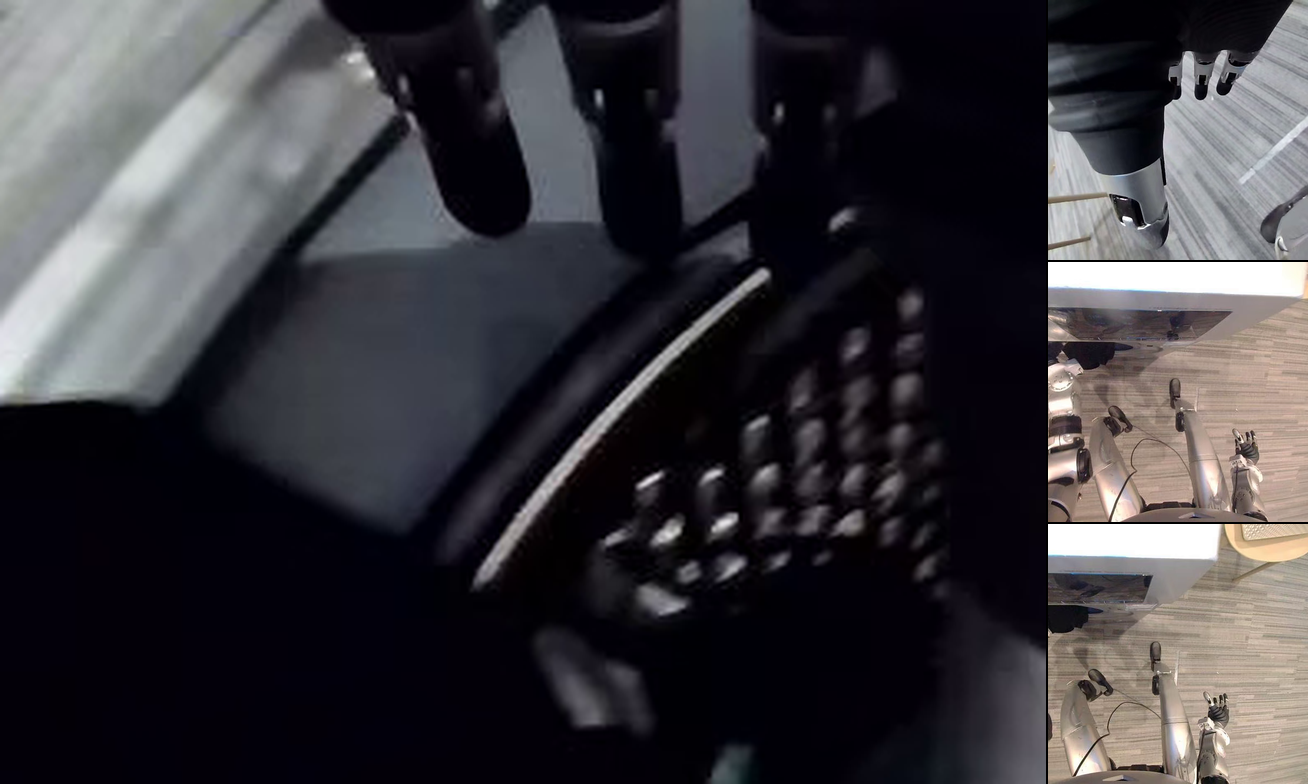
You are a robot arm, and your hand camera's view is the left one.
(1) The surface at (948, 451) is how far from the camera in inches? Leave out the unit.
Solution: 2.2
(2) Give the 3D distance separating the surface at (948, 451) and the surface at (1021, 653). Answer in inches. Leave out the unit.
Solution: 0.5
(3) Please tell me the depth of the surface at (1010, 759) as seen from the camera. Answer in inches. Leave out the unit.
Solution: 2.3
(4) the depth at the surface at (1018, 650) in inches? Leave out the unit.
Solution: 2.2
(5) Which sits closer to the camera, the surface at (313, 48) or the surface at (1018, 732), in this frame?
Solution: surface at (1018, 732)
